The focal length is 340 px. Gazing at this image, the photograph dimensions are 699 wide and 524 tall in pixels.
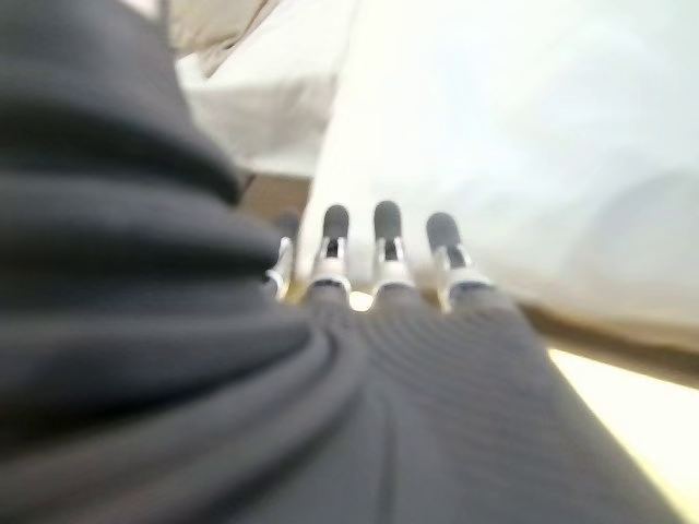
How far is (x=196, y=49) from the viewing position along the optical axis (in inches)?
17.66

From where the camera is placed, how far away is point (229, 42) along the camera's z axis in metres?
0.43

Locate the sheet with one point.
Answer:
[524,142]

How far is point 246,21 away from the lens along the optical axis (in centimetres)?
42.8

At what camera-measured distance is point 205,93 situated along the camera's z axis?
0.42 meters

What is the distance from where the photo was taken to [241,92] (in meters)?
0.40
